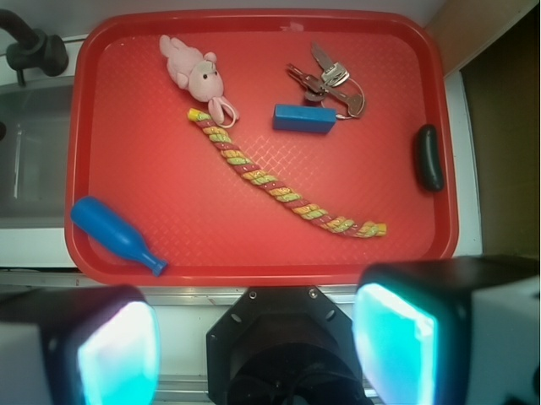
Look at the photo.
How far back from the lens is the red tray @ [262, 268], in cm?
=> In this image, the depth of the red tray @ [262, 268] is roughly 29.2 cm.
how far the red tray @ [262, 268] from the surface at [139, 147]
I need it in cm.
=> The straight-line distance between the red tray @ [262, 268] and the surface at [139, 147] is 18.8 cm.
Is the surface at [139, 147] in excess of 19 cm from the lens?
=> yes
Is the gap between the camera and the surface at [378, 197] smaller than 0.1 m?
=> no
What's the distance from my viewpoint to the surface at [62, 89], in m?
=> From the lens, the surface at [62, 89] is about 0.317 m away.
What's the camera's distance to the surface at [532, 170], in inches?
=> The distance from the camera to the surface at [532, 170] is 9.5 in.
